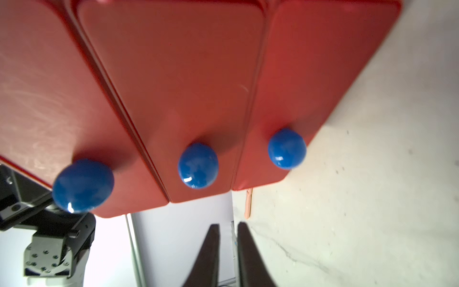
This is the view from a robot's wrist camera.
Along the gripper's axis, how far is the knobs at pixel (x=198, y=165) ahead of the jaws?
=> Estimated 0.03 meters.
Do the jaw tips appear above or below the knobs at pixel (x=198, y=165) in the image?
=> The jaw tips appear below the knobs at pixel (x=198, y=165) in the image.
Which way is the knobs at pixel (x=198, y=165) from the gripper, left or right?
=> My answer: left.
